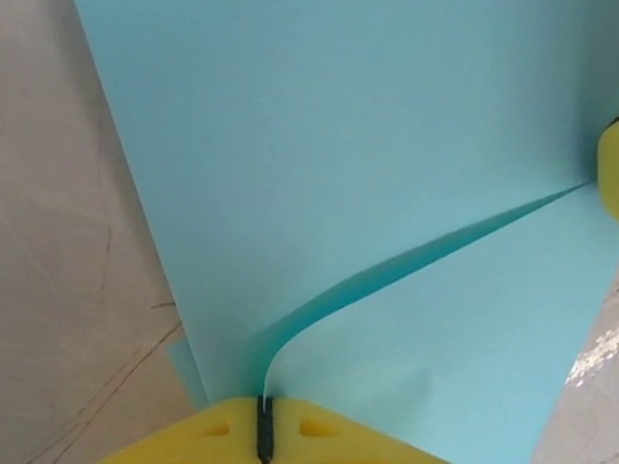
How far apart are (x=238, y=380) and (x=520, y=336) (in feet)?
0.174

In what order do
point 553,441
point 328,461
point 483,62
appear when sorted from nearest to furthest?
point 328,461 < point 483,62 < point 553,441

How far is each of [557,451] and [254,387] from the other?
68mm

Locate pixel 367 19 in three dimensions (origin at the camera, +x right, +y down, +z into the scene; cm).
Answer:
(0.9, -3.2, 8.6)

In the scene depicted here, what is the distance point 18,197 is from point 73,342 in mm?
22

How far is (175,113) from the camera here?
0.260ft

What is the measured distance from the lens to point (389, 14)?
0.087 metres

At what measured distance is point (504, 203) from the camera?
10.2 centimetres

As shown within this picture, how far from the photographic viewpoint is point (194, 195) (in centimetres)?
8.3

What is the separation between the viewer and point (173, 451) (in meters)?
0.072

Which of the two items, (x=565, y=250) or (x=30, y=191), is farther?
(x=565, y=250)

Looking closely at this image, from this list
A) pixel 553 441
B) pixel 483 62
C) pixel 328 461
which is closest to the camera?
pixel 328 461

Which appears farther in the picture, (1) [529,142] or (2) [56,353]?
(1) [529,142]

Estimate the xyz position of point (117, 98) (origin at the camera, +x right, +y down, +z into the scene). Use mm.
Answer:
(-26, -18, 76)

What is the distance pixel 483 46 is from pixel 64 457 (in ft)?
0.299

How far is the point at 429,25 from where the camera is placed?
0.090m

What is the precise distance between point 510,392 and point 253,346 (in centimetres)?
5.2

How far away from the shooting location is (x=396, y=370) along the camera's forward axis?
101 mm

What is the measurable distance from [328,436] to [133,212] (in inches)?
1.59

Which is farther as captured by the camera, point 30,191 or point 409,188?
point 409,188

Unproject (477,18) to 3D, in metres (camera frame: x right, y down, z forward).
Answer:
(0.027, -0.034, 0.093)

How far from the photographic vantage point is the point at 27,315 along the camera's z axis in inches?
3.08

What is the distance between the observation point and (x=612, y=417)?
0.126m
